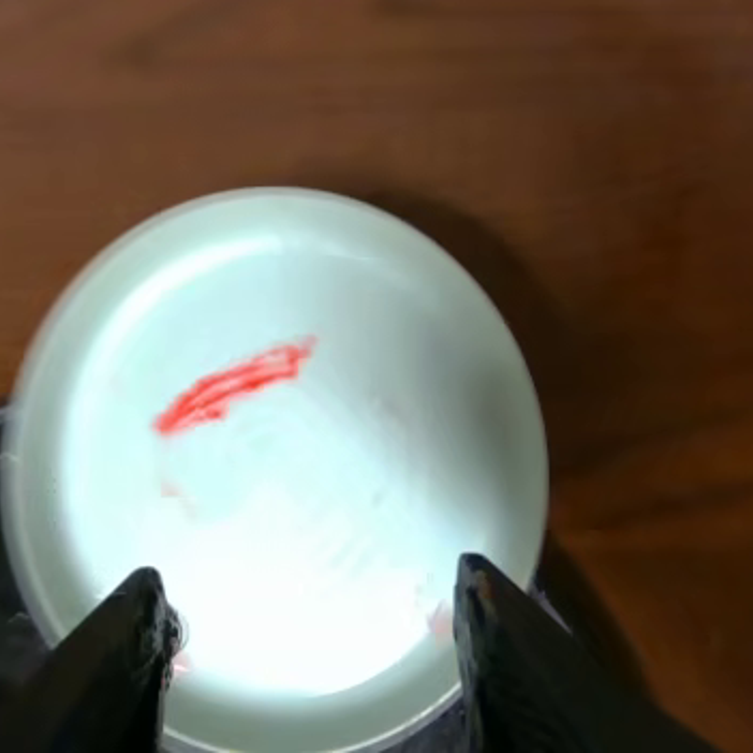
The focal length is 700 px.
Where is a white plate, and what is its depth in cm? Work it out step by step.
Location: (277, 440)
Opposite edges: (9, 469), (545, 469)
Span in the image = 545 - 9 = 536 px
Actual span ≈ 18.7 cm
Depth = focal length * actual span / span in the image = 700 * 18.7 / 536 = 24.4 cm
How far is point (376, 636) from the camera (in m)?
0.230
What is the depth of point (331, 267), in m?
0.241
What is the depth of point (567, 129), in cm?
29.6
